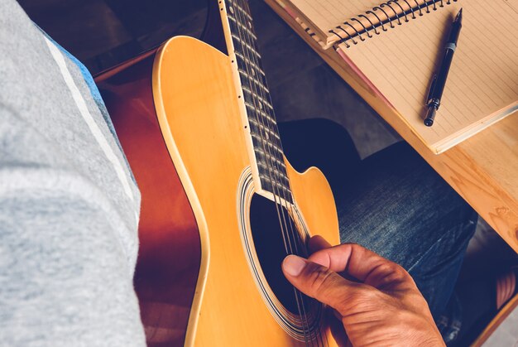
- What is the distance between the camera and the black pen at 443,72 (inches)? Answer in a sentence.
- The black pen at 443,72 lies at roughly 29.8 in from the camera.
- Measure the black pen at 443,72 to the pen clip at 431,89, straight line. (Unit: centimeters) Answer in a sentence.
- Measured point to point, the black pen at 443,72 and the pen clip at 431,89 are 2.4 cm apart.
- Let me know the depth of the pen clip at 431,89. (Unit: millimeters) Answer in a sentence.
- The pen clip at 431,89 appears at a camera distance of 755 mm.
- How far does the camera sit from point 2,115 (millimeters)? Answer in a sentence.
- The range from the camera to point 2,115 is 466 mm.
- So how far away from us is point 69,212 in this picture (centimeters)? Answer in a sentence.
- Point 69,212 appears at a camera distance of 48.9 cm.
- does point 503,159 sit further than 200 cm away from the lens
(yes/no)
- no
